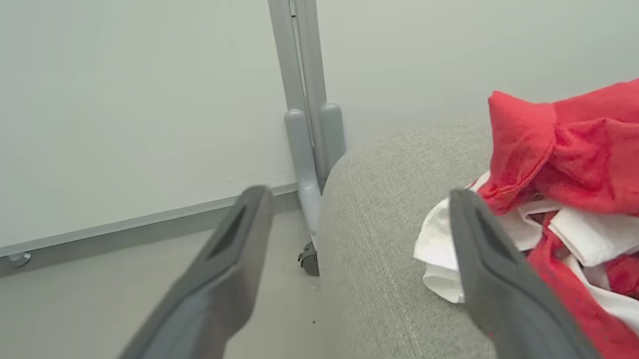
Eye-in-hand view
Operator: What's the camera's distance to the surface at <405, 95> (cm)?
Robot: Around 83.9 centimeters.
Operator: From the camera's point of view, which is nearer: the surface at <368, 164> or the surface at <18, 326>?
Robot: The surface at <368, 164>.
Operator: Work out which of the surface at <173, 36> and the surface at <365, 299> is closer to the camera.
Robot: The surface at <365, 299>.
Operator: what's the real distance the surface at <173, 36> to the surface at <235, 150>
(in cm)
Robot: Around 22.6 centimeters.
